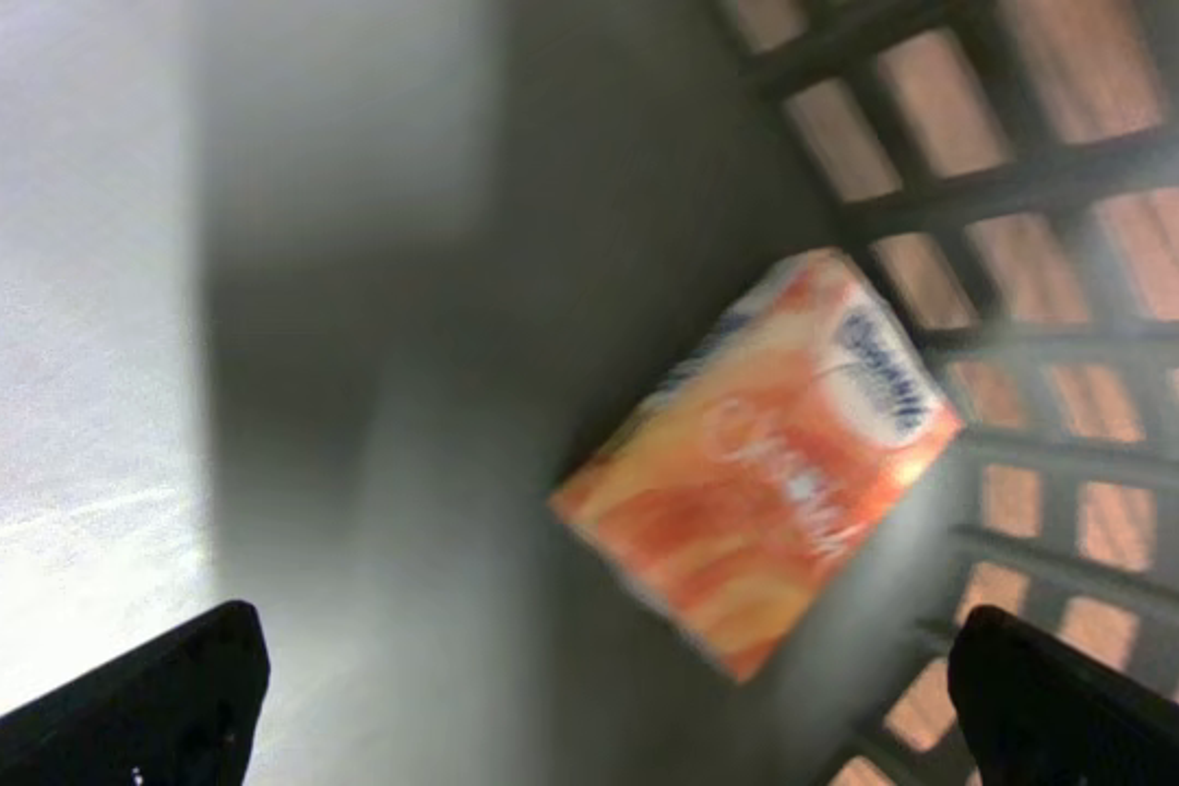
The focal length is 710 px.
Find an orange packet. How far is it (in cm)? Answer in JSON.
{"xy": [765, 457], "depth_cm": 13.8}
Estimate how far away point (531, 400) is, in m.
0.15
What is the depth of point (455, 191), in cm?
13.6
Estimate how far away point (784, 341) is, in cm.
14.1
